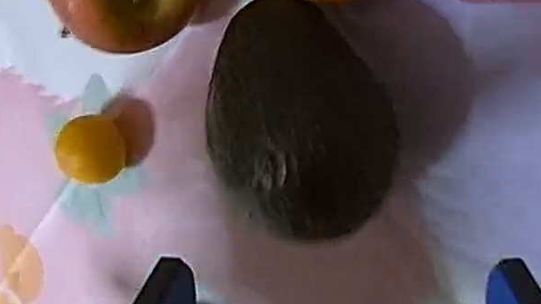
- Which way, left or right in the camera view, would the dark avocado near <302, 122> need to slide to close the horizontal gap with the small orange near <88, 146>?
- left
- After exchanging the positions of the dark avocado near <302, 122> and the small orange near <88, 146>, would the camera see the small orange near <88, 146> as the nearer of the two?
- yes
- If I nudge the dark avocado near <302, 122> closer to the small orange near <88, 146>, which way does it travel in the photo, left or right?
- left
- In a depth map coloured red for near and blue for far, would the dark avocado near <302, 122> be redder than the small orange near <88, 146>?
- yes
